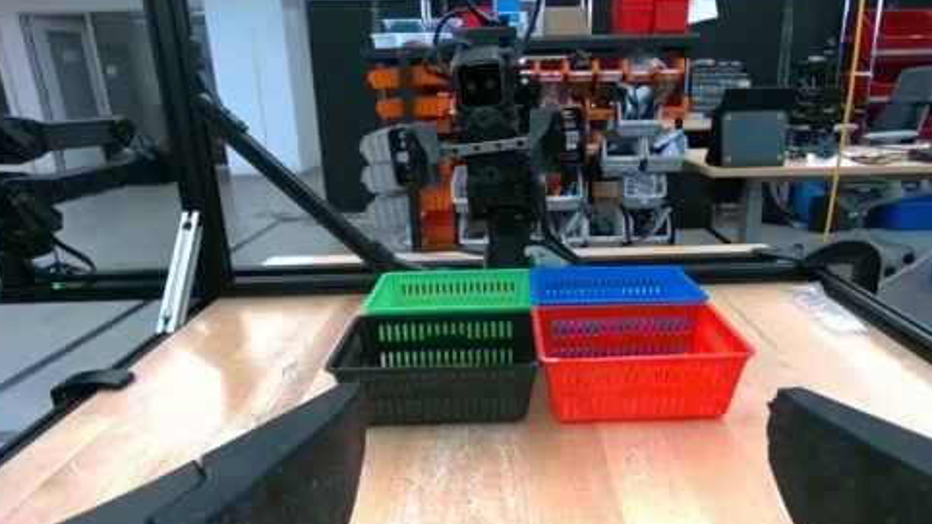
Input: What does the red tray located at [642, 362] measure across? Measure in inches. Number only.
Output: 5.5
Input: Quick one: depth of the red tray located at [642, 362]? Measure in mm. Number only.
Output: 430
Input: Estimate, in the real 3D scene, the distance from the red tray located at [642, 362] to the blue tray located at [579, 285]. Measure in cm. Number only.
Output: 18.7
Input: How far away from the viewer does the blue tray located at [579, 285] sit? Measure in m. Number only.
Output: 0.606
